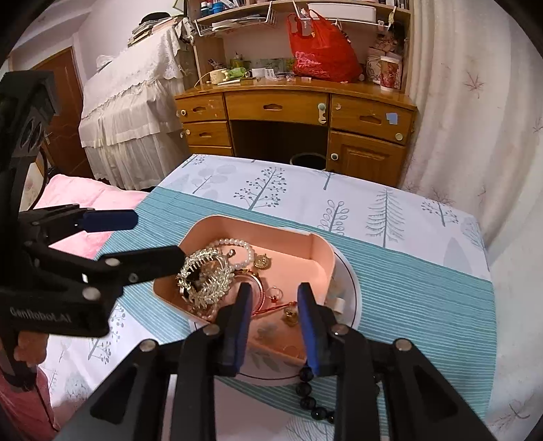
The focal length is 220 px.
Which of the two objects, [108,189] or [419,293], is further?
[108,189]

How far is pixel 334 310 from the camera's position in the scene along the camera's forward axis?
0.19 metres

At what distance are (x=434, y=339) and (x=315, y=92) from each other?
33.98 inches

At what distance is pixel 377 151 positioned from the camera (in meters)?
0.80

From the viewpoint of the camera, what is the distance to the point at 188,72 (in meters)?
1.04

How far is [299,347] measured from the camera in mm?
188

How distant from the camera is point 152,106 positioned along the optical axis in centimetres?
98.9

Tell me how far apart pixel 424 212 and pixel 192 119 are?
1.16 meters

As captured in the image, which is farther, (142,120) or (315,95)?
(142,120)

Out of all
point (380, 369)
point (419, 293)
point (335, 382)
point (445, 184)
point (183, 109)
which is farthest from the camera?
point (183, 109)

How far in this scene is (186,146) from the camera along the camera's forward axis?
4.203 ft

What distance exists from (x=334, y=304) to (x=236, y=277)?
0.389ft

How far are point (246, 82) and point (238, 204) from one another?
84.4 centimetres

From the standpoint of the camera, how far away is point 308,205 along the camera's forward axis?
1.096ft

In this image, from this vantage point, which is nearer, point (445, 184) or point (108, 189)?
point (445, 184)

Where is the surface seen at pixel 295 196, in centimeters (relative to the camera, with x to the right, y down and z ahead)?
(4.0, -4.0, 35.2)

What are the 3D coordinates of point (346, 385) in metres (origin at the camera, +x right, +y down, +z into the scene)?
(0.023, 0.050, 0.048)

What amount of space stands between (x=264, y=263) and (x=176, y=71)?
132.1 centimetres

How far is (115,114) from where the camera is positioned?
108.5 cm

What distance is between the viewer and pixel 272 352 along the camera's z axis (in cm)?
14.9

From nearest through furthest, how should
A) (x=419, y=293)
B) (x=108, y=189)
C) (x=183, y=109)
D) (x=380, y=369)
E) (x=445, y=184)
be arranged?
(x=380, y=369), (x=419, y=293), (x=445, y=184), (x=108, y=189), (x=183, y=109)

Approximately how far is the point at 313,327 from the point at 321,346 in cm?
1.1

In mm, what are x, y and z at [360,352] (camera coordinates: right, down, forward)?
(32, 47, 62)
